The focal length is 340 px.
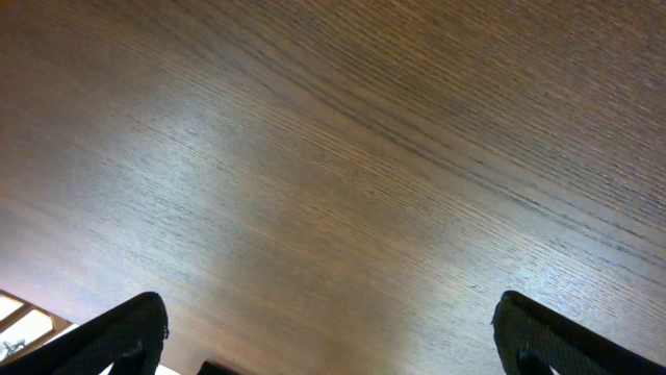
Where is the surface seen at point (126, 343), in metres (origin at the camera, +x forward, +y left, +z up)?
(0.077, 0.048, -0.036)

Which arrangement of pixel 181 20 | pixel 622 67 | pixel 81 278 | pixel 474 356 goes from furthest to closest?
pixel 81 278 > pixel 474 356 > pixel 181 20 > pixel 622 67

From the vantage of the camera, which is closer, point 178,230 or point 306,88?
point 306,88

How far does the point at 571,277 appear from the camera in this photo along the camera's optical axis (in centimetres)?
20.0

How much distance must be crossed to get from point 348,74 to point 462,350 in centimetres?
22.2

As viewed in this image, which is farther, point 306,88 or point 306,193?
point 306,193

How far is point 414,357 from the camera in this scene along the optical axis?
10.96 inches

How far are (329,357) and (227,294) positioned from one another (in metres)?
0.11

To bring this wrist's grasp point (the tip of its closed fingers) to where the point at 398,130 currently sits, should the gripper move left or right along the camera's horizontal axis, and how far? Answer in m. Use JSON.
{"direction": "right", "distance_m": 0.035}

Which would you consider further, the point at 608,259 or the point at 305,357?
the point at 305,357

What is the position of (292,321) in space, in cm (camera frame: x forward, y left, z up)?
(29.4, 3.6, -11.6)

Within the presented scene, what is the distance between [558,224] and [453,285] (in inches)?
2.99

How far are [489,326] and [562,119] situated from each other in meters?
0.15

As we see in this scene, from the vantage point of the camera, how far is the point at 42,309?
42.4cm

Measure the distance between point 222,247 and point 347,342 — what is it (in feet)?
0.44

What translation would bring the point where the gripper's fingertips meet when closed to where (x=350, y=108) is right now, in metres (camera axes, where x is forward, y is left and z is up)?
(0.085, -0.009, 0.076)

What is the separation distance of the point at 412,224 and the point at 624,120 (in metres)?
0.11

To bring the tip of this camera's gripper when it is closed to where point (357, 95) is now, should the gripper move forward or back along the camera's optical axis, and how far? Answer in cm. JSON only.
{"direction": "forward", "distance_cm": 8.0}

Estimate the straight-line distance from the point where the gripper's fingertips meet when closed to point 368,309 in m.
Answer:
0.18

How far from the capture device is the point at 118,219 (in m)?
0.28

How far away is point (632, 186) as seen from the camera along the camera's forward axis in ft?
0.54

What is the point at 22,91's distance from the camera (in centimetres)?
23.1

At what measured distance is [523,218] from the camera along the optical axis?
188 mm

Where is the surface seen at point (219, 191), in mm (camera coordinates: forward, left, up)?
(234, 80, -2)

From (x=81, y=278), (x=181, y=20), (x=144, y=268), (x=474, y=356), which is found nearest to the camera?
(x=181, y=20)

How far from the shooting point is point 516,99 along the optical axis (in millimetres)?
157

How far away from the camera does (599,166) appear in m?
0.16
